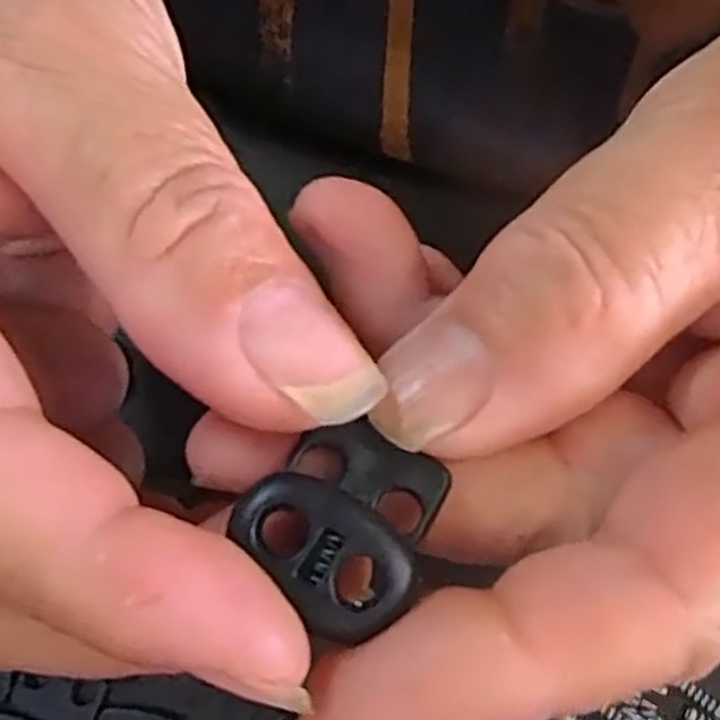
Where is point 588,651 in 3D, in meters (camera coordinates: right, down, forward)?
(0.023, 0.029, 0.080)

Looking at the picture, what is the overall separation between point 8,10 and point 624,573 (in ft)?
0.30

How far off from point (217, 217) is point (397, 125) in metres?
0.10

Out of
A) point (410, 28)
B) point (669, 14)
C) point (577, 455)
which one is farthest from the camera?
point (410, 28)

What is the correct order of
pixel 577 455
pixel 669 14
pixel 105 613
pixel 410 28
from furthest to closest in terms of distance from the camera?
pixel 410 28
pixel 669 14
pixel 577 455
pixel 105 613

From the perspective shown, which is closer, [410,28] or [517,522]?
[517,522]

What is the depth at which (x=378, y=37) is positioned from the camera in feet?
0.58

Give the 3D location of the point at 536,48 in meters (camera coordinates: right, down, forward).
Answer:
(0.038, -0.067, 0.174)

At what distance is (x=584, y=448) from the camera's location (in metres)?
0.10

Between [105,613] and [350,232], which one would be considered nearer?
[105,613]

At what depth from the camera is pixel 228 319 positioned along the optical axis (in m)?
0.09

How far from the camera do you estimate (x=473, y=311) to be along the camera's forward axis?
0.314ft

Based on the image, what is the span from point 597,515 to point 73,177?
0.234 feet

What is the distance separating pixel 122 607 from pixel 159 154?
0.161ft

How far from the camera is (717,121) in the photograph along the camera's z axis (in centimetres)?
9.6

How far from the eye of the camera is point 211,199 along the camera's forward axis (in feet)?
0.31

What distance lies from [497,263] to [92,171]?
0.05m

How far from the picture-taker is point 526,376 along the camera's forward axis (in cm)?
9.1

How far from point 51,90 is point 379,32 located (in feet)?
0.32

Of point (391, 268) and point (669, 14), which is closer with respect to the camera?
point (391, 268)

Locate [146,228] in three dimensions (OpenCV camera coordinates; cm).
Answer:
(-2.3, -1.4, 9.1)

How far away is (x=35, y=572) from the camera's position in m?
0.08

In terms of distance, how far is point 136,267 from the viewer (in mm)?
91
